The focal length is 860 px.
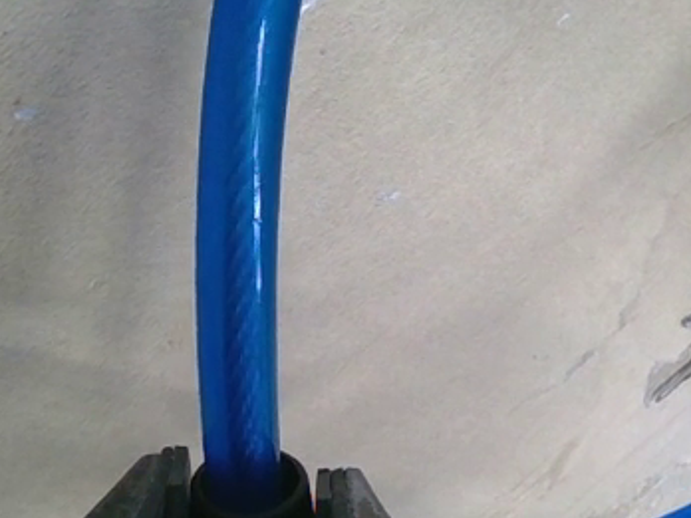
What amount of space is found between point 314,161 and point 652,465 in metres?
0.343

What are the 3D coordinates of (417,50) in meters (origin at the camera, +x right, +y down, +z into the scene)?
(0.015, -0.043, 0.184)

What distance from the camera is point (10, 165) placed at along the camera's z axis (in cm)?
13.9

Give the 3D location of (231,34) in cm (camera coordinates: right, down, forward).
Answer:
(-1.5, -2.8, 11.2)

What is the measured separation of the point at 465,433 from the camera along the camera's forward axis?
0.964ft

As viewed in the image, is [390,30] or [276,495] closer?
[276,495]

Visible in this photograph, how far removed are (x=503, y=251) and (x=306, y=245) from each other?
2.93 inches

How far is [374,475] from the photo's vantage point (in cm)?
27.0

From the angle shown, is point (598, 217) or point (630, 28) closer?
point (630, 28)

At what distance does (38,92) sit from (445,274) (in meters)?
0.129

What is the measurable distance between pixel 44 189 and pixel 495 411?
197 mm

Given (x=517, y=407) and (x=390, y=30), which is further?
(x=517, y=407)

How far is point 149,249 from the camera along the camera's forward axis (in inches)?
6.55

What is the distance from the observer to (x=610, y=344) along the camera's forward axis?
0.328 metres

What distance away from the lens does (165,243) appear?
0.552ft

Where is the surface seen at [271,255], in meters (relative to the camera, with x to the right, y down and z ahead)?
(-0.011, 0.000, 0.123)

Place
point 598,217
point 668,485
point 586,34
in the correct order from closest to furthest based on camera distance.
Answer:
1. point 586,34
2. point 598,217
3. point 668,485

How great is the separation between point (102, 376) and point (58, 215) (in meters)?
0.042

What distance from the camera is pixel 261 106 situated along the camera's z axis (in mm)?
116

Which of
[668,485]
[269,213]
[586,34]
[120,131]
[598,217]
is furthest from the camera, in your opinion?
[668,485]

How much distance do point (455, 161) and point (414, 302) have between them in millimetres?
42

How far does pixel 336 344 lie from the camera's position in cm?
22.0

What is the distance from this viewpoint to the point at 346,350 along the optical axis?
22.4cm
